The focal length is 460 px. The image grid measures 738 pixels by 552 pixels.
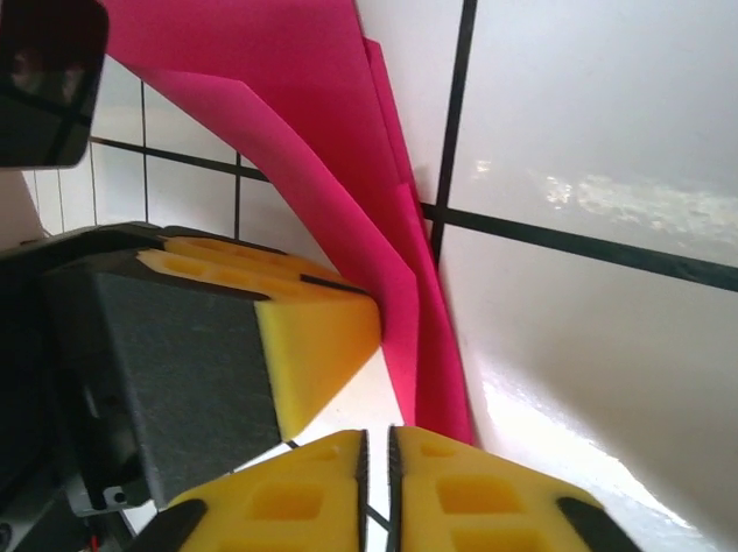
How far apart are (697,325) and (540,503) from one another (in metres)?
0.05

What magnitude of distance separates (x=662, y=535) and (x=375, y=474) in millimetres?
81

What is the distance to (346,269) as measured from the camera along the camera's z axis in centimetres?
14.2

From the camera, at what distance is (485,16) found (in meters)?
0.10

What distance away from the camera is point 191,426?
0.338 feet

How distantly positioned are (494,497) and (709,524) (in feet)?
0.15

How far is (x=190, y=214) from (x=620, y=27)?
18.9cm

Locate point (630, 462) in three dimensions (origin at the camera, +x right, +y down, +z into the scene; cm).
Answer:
(5.3, 3.8, 9.1)

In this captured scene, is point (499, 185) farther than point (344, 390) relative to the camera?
No

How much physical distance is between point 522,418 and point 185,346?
78mm

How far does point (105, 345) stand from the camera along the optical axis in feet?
0.33

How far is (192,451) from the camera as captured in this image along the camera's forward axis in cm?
10.4

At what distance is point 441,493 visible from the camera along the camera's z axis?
6.9 centimetres

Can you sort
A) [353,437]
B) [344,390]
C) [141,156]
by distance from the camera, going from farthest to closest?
[141,156] → [344,390] → [353,437]

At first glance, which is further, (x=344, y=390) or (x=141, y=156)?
(x=141, y=156)

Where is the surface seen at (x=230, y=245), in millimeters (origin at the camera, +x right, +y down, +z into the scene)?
(-44, -10, 146)

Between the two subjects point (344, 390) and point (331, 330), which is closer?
point (331, 330)

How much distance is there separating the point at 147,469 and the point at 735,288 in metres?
0.12

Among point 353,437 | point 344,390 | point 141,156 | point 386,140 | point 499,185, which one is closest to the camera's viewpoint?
point 353,437

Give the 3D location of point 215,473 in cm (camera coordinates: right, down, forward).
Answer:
(-3.6, 4.6, 10.6)

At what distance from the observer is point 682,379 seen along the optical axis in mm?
83

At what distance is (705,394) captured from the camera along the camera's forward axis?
0.08 m

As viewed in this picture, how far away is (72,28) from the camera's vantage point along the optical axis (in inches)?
4.35
